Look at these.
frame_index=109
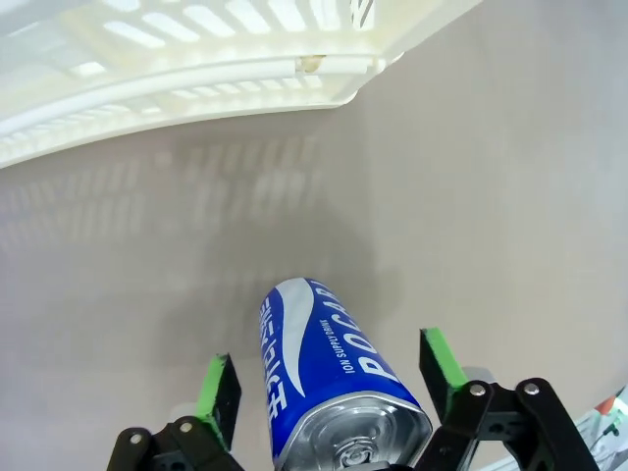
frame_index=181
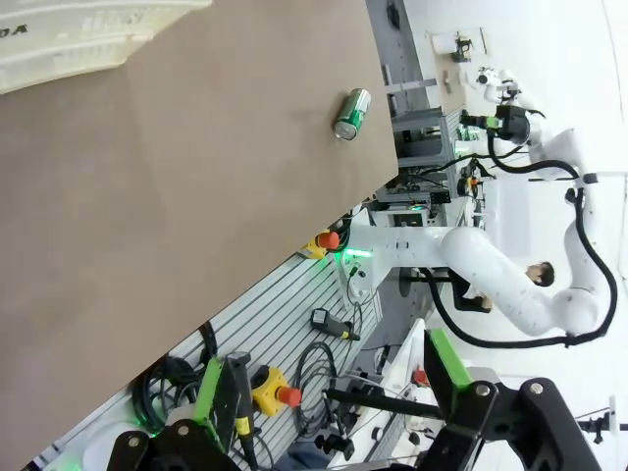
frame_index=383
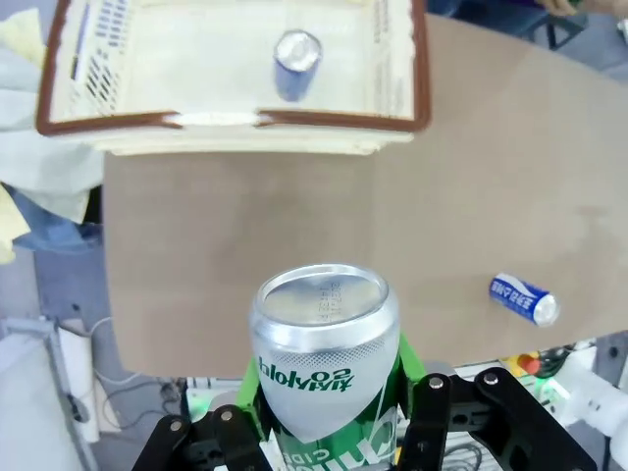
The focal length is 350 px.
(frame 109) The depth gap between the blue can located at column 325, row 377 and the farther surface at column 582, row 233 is 16cm.
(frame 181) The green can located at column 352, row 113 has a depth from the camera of 70cm.
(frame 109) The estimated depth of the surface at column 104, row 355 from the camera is 21cm.
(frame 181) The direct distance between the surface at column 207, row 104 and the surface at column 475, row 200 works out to 260cm.
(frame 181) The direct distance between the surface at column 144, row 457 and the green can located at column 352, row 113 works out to 72cm.
